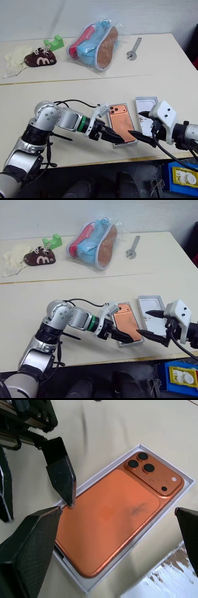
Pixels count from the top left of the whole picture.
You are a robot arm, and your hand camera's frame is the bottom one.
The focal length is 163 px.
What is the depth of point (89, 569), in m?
0.14
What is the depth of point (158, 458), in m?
0.23
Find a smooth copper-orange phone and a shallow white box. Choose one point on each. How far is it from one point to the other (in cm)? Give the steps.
Smooth copper-orange phone: at (109, 519), depth ≈ 16.6 cm
Shallow white box: at (185, 480), depth ≈ 21.6 cm
Difference across the image ≈ 11.2 cm
Depth difference = 21.6 - 16.6 = 5.0 cm
Straight-line distance = √(difference across the image² + depth difference²) = √(11.2² + 5.0²) = 12.3 cm
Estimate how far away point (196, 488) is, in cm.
21.2
